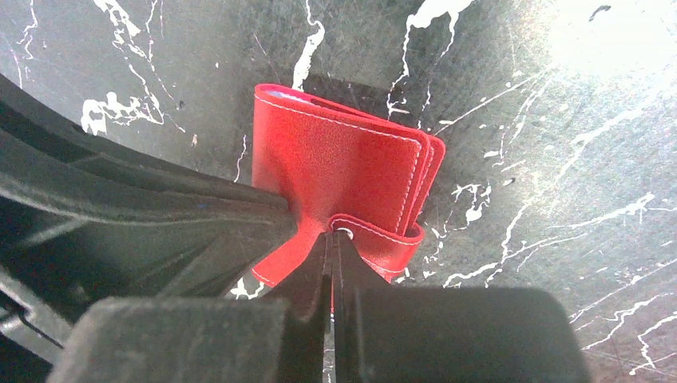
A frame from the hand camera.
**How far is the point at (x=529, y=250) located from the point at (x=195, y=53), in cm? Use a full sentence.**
A straight line from the point at (x=529, y=250) to the point at (x=195, y=53) would be 16.9 cm long.

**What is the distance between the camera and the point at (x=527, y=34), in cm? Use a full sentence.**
From where the picture was taken, the point at (x=527, y=34) is about 10.9 cm away.

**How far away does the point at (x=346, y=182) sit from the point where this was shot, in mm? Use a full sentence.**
The point at (x=346, y=182) lies at roughly 139 mm from the camera.

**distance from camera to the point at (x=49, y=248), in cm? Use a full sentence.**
The distance from the camera to the point at (x=49, y=248) is 8.1 cm.

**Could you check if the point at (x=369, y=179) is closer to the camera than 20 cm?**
yep

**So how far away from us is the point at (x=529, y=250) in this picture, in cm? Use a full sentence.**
The estimated depth of the point at (x=529, y=250) from the camera is 14.8 cm.

